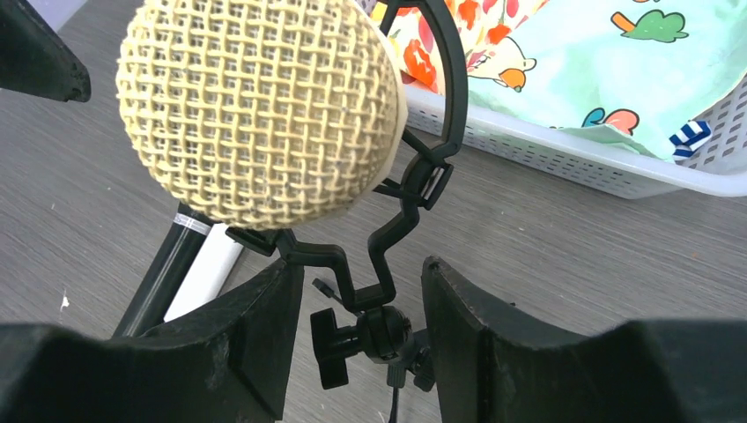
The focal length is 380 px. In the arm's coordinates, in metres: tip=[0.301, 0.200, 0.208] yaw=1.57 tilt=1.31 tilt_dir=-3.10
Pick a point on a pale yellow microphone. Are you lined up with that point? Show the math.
Pale yellow microphone: pixel (262, 105)
Where the gripper would land if lowered vertically: (361, 262)
Error right in the picture ≈ -0.007 m
Error up in the picture ≈ 0.008 m
Picture right, in the arm's axes = (cos(yaw), sin(yaw)) = (cos(1.57), sin(1.57)) = (0.001, 1.000)
Picture up, in the arm's axes = (-sin(yaw), cos(yaw)) = (-1.000, 0.001)
Move = error right * picture right + error up * picture up = -0.007 * (0.001, 1.000) + 0.008 * (-1.000, 0.001) = (-0.008, -0.007) m
Goal = tip + move = (0.301, 0.200) + (-0.008, -0.007) = (0.293, 0.193) m
Length of the move = sqrt((-0.008)^2 + (-0.007)^2) = 0.011 m
Lined up (within 0.02 m)? 0.011 < 0.02, so yes
